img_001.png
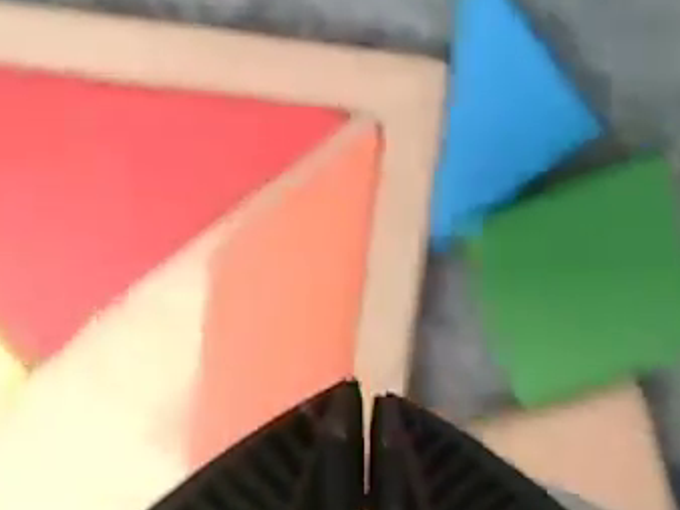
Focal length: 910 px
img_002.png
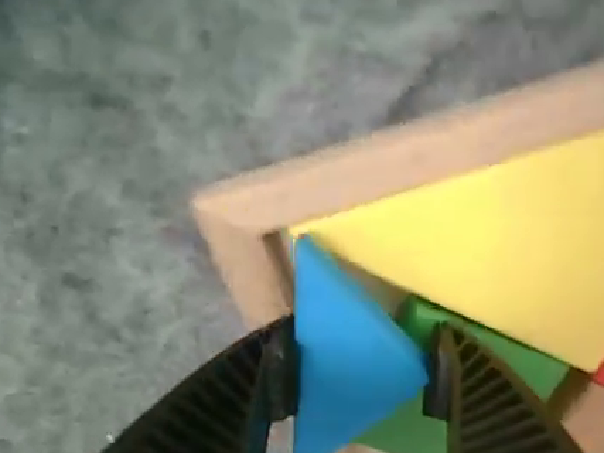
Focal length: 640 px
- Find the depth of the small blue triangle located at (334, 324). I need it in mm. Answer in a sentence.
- Its depth is about 115 mm.
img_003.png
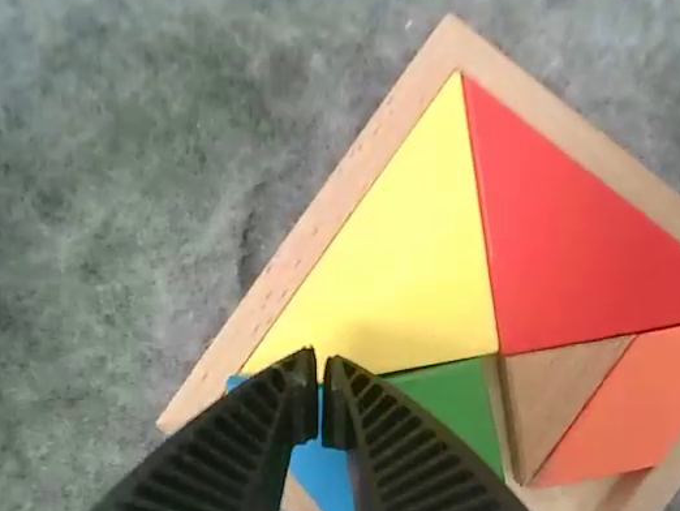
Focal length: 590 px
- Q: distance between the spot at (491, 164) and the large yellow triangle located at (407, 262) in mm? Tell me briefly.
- Roughly 32 mm in a straight line.
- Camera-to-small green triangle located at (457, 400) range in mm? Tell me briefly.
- Close to 145 mm.
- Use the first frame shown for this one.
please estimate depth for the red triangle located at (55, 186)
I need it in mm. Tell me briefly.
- 155 mm.
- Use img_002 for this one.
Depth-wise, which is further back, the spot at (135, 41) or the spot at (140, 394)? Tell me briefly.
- The spot at (140, 394), by depth.
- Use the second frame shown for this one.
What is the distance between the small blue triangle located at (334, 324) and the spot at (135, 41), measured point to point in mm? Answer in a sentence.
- That's roughly 63 mm.
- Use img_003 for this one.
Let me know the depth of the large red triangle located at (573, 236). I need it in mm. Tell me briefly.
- 148 mm, roughly.
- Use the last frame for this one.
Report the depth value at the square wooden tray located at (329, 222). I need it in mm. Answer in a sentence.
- The depth is 144 mm.
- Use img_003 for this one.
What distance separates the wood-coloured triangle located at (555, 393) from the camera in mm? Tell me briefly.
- 151 mm from the camera.
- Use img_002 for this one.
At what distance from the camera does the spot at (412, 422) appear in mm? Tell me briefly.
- About 137 mm from the camera.
